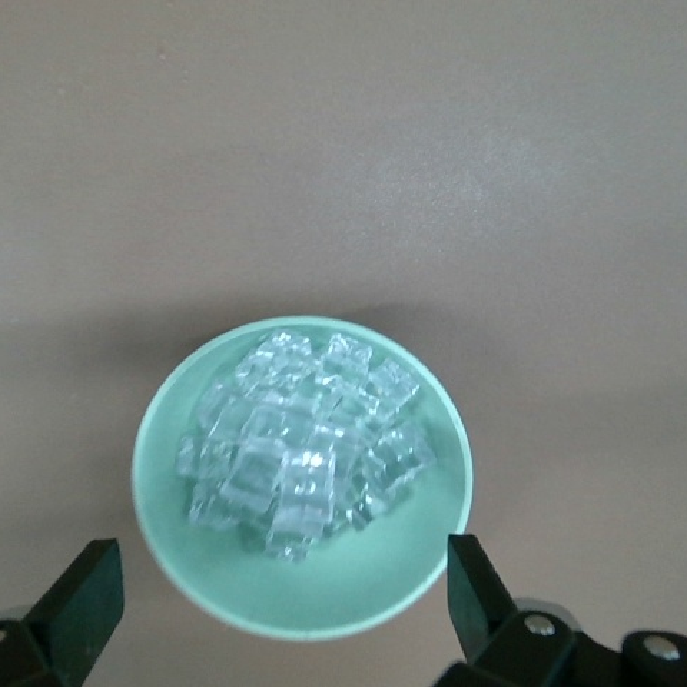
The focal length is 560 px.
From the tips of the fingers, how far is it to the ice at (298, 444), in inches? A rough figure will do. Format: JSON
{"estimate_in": 4}
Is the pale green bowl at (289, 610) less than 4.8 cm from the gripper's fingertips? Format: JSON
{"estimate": false}
